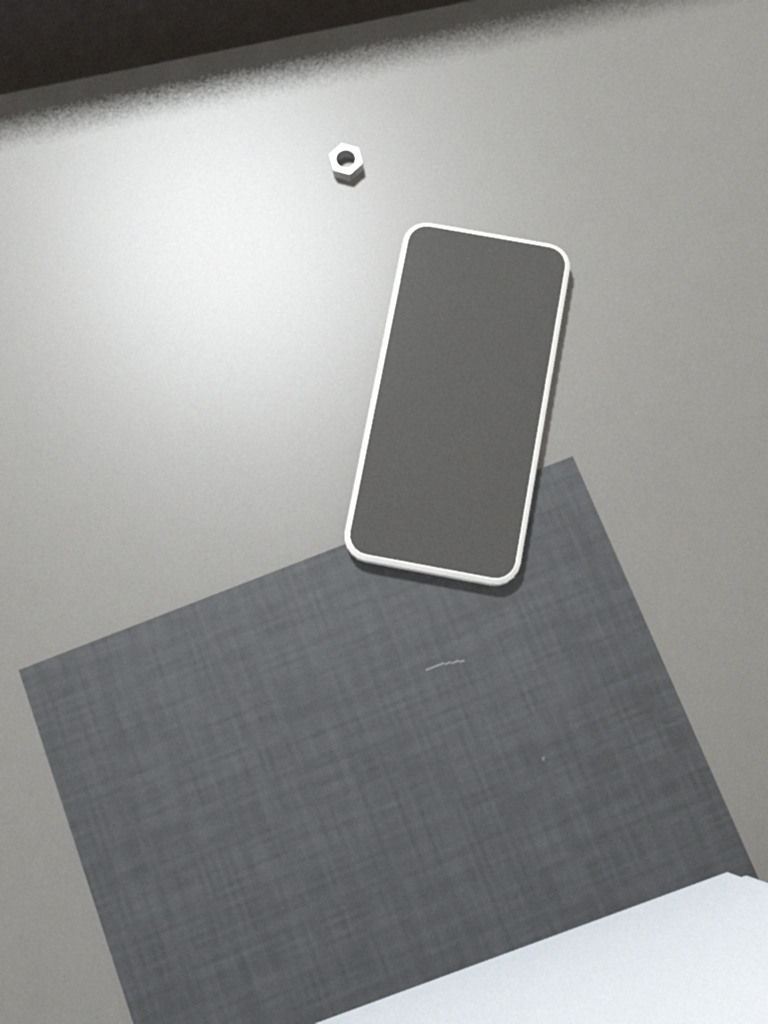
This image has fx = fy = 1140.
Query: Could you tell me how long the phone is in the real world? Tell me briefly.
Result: Somewhere around 14.7 cm.
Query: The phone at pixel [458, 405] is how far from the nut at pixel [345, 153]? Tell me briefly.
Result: approx 12.5 cm
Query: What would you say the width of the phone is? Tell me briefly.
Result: Around 7.0 cm across.
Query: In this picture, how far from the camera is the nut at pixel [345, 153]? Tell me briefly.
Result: It's roughly 49.8 cm from the lens.
